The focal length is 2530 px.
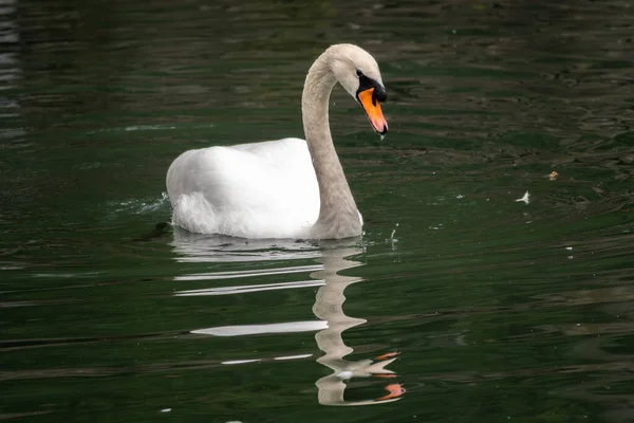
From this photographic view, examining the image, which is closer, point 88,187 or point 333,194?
point 333,194

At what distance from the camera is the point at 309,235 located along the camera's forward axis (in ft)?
53.5

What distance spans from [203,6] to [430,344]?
25046 mm

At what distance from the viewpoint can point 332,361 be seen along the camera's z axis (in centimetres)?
1148

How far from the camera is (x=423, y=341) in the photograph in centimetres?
1193

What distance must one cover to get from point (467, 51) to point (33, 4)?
11.6 meters

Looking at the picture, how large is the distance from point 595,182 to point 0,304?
5.84 metres

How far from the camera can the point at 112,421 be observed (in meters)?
10.4

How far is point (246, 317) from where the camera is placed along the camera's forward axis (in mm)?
12875

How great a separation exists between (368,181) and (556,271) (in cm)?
556

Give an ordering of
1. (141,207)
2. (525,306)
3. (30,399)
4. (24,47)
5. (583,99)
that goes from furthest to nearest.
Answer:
(24,47), (583,99), (141,207), (525,306), (30,399)

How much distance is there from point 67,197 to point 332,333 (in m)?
7.09

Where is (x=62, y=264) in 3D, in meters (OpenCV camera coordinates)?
(-1.54, 0.32, 15.30)

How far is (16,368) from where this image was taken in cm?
1169

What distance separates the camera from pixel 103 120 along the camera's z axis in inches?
945

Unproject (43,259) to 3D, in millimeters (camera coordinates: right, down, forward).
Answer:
(-1682, 296, 15586)

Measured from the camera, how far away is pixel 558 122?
21.7m

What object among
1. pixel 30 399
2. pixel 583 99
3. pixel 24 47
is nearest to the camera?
pixel 30 399

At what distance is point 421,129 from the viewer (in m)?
22.2

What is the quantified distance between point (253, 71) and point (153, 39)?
4.32m

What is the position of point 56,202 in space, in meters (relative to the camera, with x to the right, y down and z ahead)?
(-1.93, -0.07, 18.73)

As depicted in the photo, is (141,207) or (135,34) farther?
(135,34)
